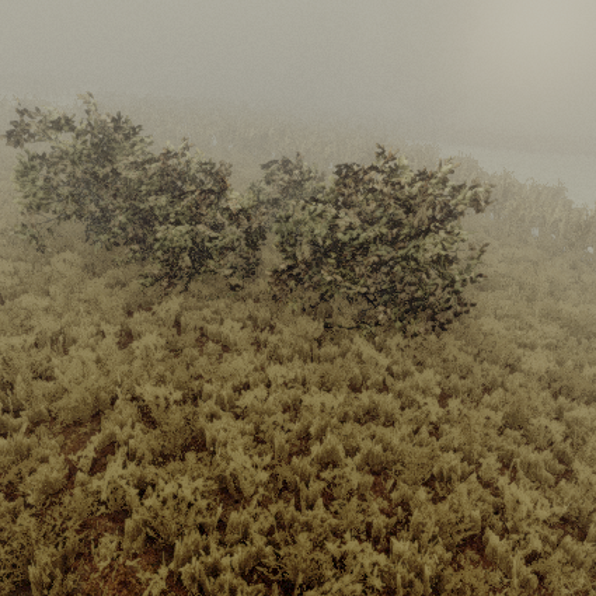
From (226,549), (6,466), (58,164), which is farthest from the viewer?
(58,164)

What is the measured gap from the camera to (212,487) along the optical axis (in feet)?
17.6

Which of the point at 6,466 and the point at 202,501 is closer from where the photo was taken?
the point at 202,501

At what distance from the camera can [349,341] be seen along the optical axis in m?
8.27

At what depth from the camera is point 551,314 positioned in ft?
32.5

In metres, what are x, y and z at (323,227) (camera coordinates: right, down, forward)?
(0.50, -1.39, 8.54)

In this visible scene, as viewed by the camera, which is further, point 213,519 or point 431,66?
point 431,66

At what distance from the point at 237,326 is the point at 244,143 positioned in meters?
20.0

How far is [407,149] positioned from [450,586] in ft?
91.7

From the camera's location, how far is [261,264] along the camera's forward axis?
11668 millimetres

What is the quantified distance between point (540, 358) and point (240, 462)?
19.9 ft

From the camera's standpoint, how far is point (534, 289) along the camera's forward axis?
11.1 m

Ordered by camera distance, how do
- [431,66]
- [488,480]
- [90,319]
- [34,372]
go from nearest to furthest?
[488,480] < [34,372] < [90,319] < [431,66]

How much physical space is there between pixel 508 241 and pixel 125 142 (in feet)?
39.9

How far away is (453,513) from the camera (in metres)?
4.97

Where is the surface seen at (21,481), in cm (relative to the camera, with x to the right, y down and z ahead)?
(-314, 206, 547)

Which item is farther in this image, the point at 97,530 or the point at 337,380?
the point at 337,380

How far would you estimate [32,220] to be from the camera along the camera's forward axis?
9687mm

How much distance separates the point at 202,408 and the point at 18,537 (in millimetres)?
2465
